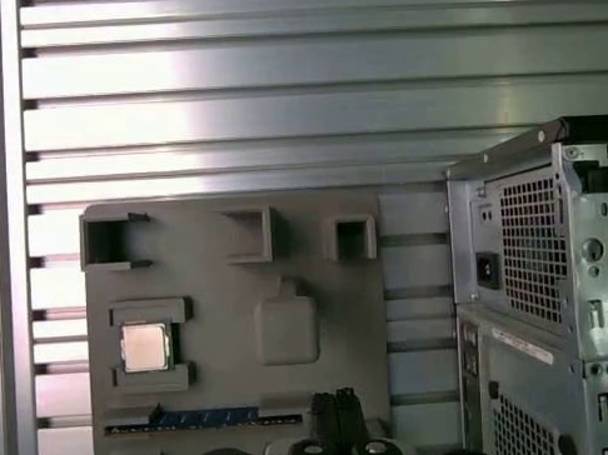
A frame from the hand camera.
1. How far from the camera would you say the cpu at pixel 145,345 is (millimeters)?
~351 millimeters
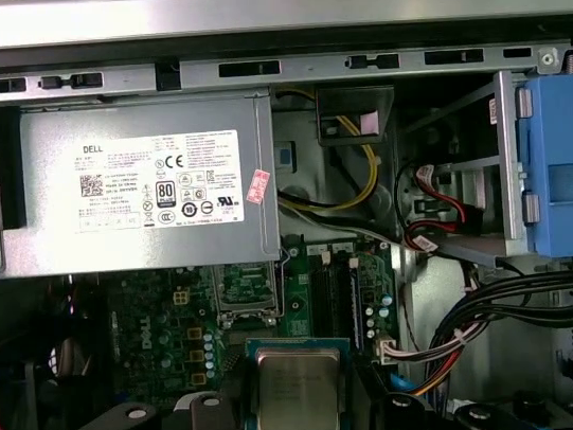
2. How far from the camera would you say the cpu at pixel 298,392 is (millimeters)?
~148 millimeters
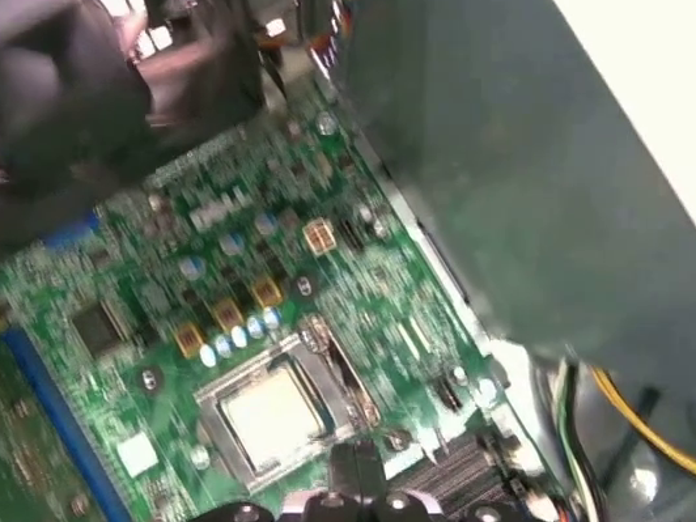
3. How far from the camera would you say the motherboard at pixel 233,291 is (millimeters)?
~216 millimeters
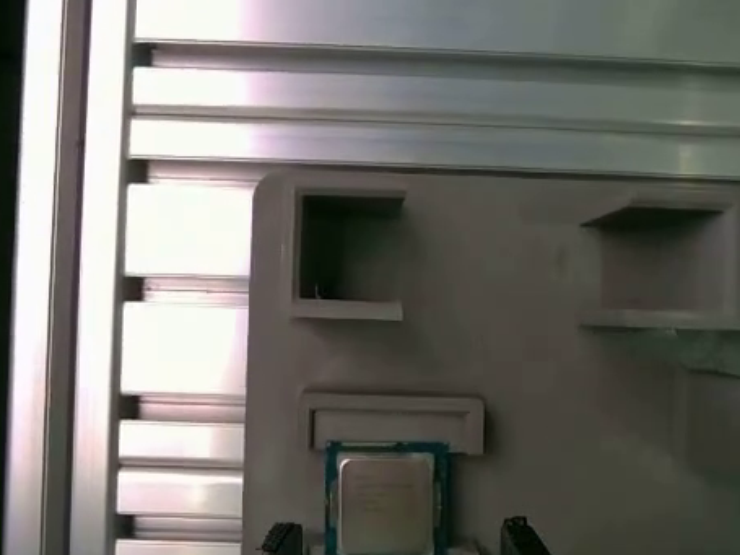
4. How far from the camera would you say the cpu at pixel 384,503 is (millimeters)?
~195 millimeters
